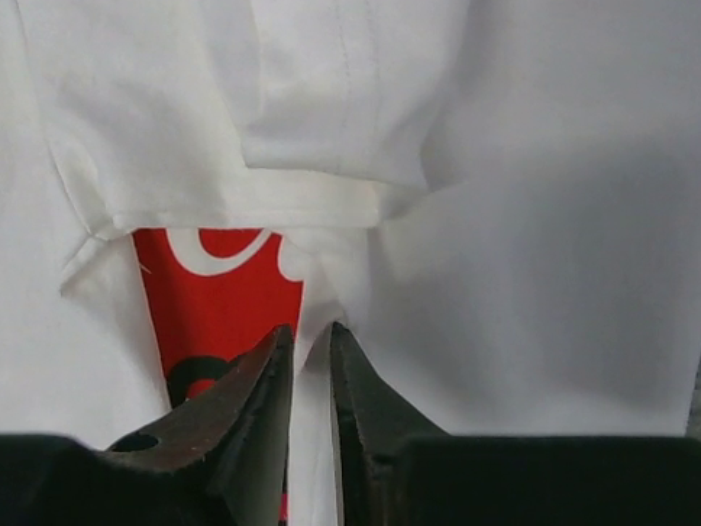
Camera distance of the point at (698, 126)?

In this image, the depth of the point at (698, 126) is roughly 13.0 cm.

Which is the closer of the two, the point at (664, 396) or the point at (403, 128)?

Checking the point at (664, 396) against the point at (403, 128), the one with less depth is the point at (403, 128).

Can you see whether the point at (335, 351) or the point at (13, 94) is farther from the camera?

Depth comparison of the point at (335, 351) and the point at (13, 94): the farther is the point at (13, 94).

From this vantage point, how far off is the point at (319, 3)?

The distance from the camera to the point at (319, 3) is 11.9 cm.

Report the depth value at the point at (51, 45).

From the lens, the point at (51, 45) is about 14.2 cm away.

